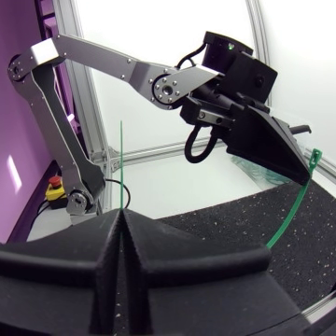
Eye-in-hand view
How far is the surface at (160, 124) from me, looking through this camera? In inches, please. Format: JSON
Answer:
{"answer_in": 32}
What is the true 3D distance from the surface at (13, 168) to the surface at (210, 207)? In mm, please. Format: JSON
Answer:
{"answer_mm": 1962}
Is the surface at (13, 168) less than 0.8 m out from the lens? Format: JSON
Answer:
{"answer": false}
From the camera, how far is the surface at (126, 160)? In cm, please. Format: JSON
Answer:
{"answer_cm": 79}
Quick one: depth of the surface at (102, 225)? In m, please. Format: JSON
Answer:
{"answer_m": 0.07}
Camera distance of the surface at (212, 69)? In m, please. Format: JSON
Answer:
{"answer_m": 0.24}
